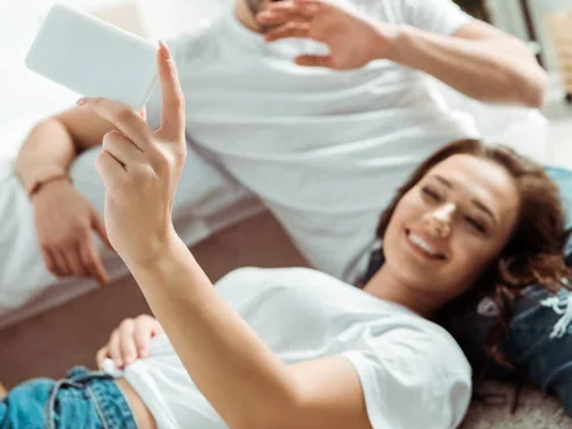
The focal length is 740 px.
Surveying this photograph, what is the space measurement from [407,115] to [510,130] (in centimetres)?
26

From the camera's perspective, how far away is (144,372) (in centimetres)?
94

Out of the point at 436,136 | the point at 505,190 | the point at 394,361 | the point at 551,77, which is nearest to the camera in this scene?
the point at 394,361

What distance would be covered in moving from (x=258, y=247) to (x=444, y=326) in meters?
0.43

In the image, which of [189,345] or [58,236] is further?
[58,236]

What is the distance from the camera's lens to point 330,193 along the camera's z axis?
126cm

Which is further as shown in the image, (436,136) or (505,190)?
(436,136)

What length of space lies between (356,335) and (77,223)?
1.49 feet

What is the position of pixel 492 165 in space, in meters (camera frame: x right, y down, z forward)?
(0.30, -0.07, 1.08)

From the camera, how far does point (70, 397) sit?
35.7 inches

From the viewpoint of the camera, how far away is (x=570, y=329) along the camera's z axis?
920 mm

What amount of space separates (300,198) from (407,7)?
0.42 m

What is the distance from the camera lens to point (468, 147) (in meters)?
1.13

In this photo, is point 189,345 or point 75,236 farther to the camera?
point 75,236

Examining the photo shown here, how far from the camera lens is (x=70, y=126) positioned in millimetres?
1281

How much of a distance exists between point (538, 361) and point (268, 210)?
59cm

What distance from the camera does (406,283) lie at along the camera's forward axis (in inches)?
39.5

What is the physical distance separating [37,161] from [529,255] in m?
0.76

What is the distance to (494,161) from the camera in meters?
1.10

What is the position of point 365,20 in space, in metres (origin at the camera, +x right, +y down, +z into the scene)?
(0.12, -0.29, 1.12)

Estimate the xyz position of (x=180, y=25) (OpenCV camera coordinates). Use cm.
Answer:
(-37, -66, 261)

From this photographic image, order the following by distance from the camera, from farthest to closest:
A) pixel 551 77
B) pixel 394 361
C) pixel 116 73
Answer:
pixel 551 77 → pixel 394 361 → pixel 116 73

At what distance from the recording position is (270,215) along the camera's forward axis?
1.39 m
